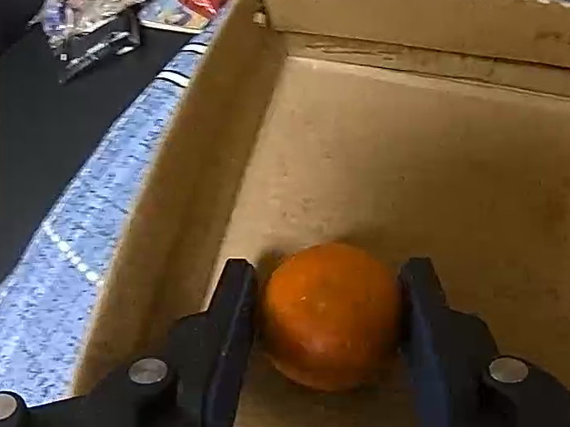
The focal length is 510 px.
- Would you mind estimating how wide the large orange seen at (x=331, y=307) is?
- Roughly 3 centimeters.
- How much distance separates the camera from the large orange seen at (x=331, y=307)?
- It's roughly 10 centimeters from the lens.
